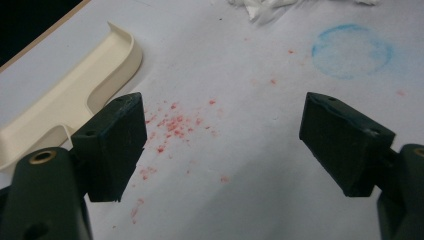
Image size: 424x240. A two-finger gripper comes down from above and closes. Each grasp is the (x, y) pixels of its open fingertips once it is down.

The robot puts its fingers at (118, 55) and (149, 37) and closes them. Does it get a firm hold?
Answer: Yes

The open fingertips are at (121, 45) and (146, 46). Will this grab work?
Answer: No

